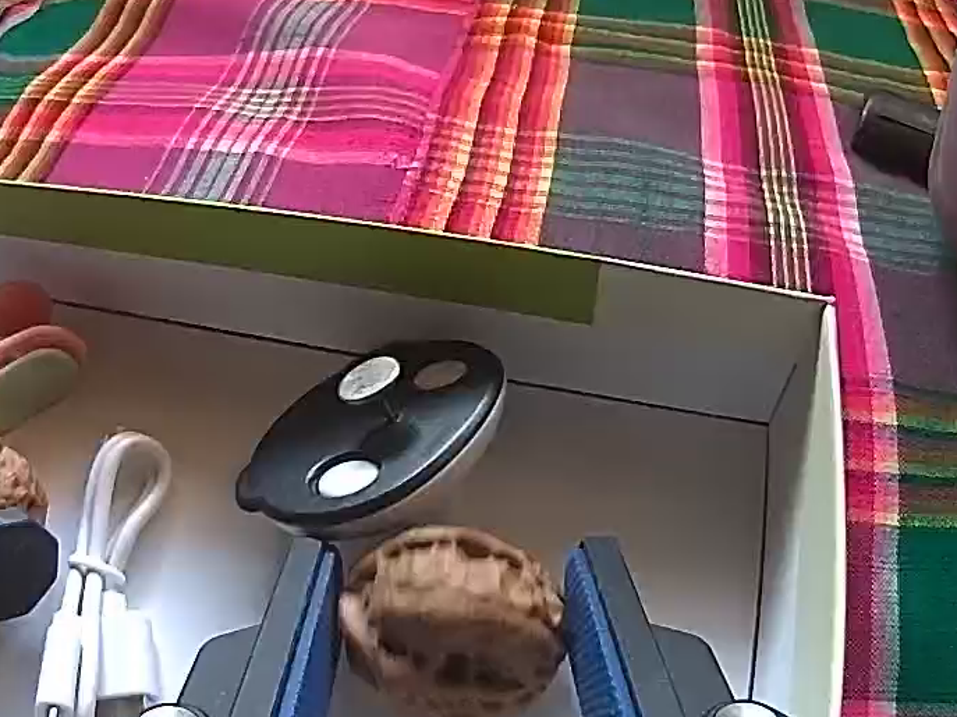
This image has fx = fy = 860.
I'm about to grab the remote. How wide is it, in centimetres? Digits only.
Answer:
4.2
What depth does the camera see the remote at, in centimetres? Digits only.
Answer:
12.7
